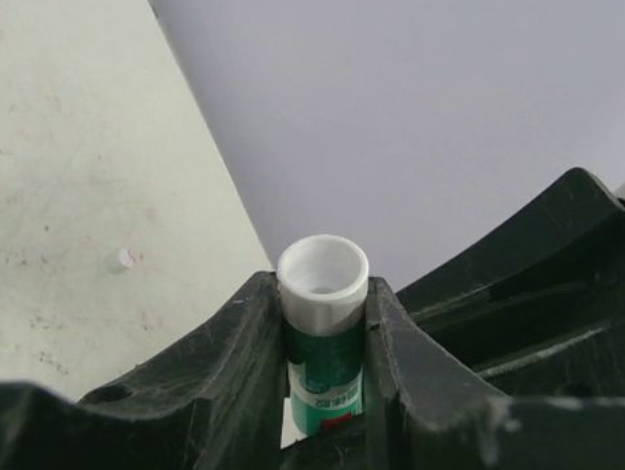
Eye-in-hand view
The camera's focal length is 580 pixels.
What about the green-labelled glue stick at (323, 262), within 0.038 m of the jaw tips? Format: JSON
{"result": true}
